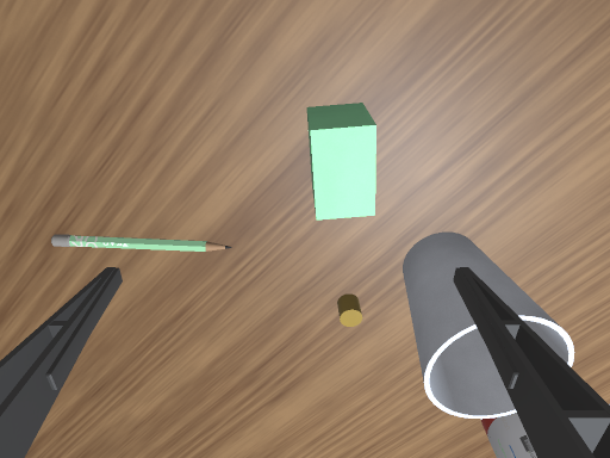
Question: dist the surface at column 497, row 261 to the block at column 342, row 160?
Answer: They're about 165 millimetres apart.

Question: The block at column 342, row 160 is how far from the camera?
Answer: 221 millimetres from the camera.

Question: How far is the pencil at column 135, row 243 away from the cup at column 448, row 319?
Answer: About 204 millimetres apart.

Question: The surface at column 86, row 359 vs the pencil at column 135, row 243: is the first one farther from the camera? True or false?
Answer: true

